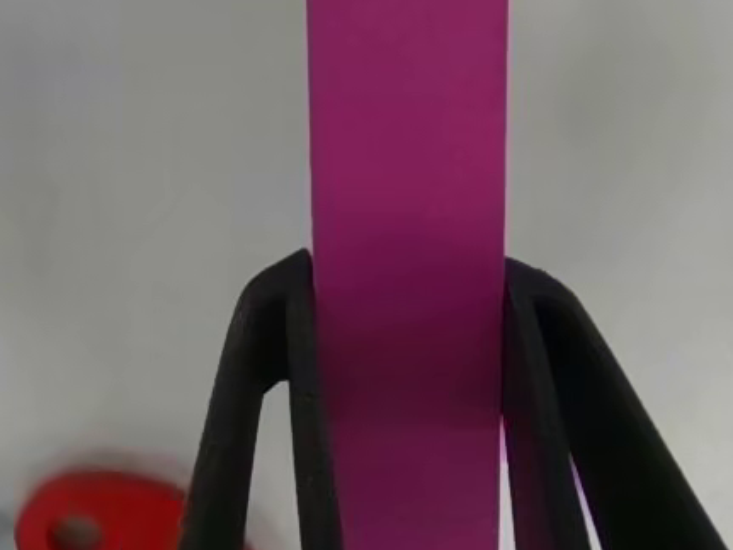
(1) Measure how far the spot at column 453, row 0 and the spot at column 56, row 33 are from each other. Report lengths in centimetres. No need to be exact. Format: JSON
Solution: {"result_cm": 10}
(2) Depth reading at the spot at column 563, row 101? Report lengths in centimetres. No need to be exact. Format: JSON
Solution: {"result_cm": 19}
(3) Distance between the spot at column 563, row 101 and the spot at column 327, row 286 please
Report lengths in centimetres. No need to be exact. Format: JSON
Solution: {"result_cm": 9}
